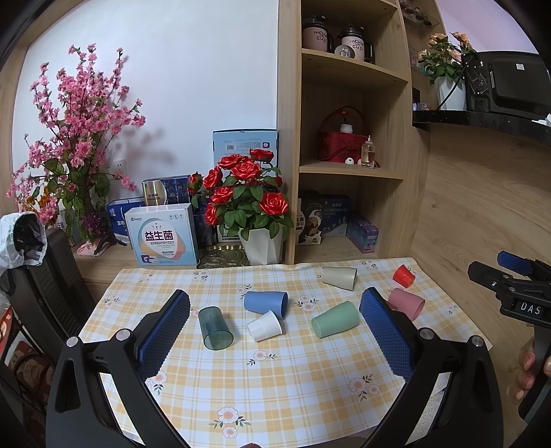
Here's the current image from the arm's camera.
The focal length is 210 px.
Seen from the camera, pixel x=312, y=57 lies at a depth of forty-eight centimetres.
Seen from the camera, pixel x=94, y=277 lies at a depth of sixty-five centimetres.
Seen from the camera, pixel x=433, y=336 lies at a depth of six centimetres.
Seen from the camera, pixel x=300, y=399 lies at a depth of thirty-one centimetres.
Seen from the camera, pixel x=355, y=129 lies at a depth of eighty-six centimetres.
